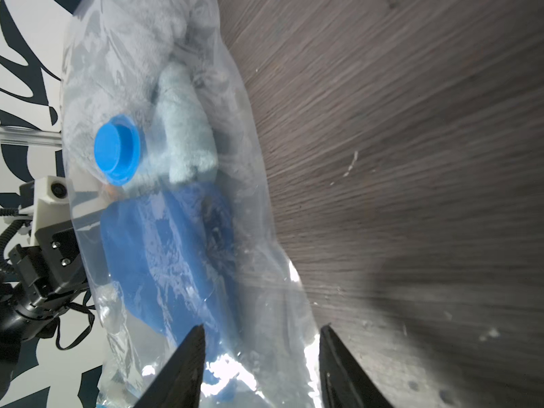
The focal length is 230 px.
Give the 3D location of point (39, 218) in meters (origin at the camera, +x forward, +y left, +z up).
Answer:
(0.246, 0.260, -0.015)

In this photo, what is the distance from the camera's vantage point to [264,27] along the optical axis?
0.472 ft

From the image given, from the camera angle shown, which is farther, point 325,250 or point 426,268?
point 325,250

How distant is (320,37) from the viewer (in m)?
0.115

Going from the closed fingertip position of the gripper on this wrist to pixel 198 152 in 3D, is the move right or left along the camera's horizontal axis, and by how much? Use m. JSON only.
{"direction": "left", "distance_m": 0.047}

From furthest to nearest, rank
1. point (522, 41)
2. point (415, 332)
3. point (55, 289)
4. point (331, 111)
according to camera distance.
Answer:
point (55, 289)
point (331, 111)
point (415, 332)
point (522, 41)

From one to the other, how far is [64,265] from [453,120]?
0.320m

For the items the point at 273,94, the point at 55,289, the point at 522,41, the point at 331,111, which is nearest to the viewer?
the point at 522,41

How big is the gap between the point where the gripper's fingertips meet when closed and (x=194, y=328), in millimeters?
30

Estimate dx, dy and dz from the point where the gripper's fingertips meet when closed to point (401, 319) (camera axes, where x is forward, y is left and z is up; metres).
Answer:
(0.000, -0.055, 0.007)

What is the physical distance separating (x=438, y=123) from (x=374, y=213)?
0.125 ft

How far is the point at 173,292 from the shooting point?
151 millimetres

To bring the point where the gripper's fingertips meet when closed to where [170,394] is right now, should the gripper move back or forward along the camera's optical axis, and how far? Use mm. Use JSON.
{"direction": "back", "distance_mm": 31}

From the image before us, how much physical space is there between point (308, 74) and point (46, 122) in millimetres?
815

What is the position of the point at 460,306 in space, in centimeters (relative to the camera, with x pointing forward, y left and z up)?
(8.1, -6.5, -3.3)

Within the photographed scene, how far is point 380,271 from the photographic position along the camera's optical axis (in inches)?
3.93

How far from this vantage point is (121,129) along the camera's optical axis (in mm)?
164

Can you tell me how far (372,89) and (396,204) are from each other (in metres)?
0.046

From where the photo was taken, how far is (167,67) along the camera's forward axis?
16.1 centimetres

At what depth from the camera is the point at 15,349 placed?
242 mm

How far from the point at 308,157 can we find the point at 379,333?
84mm

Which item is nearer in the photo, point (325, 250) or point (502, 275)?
point (502, 275)

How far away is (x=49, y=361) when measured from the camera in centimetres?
59.9

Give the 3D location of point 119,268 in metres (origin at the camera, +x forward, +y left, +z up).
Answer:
(0.179, 0.122, -0.049)

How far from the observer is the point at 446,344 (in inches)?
3.31

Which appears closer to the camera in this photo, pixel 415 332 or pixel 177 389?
pixel 177 389

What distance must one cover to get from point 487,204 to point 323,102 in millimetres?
77
